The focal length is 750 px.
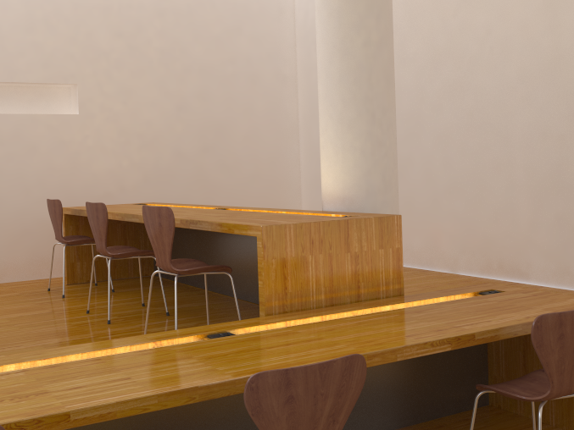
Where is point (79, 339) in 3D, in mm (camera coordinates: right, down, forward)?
(-1075, 646, 3897)

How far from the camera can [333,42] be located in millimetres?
4004

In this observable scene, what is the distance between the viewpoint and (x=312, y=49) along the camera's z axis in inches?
286

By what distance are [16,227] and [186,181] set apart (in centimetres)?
156

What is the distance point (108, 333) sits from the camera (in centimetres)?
404

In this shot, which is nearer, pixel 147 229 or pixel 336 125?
pixel 147 229

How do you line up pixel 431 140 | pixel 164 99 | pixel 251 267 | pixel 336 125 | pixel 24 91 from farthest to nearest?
pixel 164 99, pixel 24 91, pixel 431 140, pixel 251 267, pixel 336 125

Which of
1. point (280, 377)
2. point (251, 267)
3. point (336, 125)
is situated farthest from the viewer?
point (251, 267)

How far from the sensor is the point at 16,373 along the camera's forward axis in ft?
7.77

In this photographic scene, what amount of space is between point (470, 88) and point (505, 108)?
369mm

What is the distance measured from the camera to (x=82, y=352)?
103 inches

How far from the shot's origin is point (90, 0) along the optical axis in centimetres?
640

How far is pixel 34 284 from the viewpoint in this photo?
5959mm

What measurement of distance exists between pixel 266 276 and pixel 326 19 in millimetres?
1588

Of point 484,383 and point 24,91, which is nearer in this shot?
point 484,383

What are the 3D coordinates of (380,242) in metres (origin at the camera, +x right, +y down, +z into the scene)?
(0.43, 0.13, 3.50)

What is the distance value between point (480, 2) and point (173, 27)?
2.82m

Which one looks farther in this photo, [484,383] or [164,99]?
[164,99]

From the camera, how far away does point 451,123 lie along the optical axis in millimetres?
5721

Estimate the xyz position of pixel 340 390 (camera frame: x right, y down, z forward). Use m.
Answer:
(0.15, 0.48, 2.09)

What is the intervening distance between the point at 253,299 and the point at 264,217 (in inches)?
46.0

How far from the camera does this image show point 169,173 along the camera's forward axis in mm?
6845

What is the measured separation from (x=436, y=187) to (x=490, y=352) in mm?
2313
